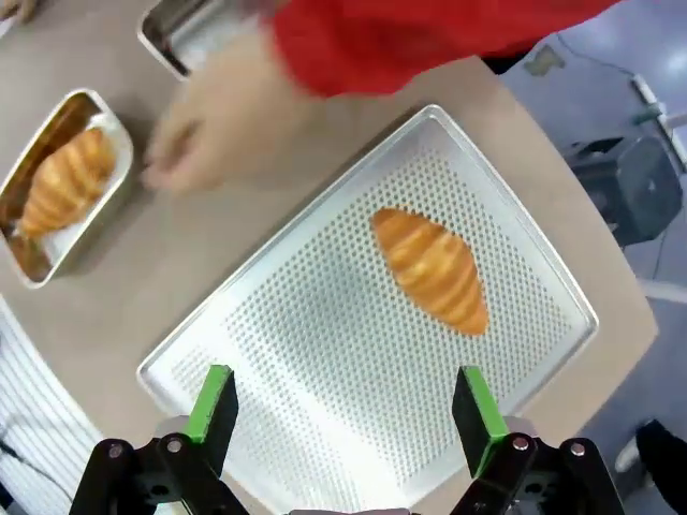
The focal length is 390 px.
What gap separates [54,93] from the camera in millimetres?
346

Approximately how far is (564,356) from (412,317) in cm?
18.5

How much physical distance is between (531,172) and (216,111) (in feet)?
1.031

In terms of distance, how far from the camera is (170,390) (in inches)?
14.33

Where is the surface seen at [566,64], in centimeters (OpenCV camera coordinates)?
(90.6, -81.8, 125.9)

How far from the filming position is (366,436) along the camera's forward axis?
0.372 meters

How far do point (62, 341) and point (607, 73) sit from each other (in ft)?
6.376

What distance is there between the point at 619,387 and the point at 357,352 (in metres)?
1.546

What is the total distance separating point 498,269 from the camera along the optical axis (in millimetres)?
370

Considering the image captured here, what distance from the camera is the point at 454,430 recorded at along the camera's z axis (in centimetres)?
37.5

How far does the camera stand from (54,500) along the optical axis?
394 millimetres

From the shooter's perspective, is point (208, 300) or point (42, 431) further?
point (42, 431)

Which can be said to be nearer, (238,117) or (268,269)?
(238,117)

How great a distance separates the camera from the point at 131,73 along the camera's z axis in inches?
13.75

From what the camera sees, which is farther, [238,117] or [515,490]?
[238,117]

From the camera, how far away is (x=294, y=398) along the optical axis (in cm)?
36.8

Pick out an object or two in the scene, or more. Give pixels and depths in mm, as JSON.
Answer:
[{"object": "golden croissant", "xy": [432, 269], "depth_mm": 321}, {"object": "perforated metal tray", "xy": [323, 355], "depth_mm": 367}]

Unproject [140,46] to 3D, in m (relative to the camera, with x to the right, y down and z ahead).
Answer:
(-0.231, -0.247, 0.348)
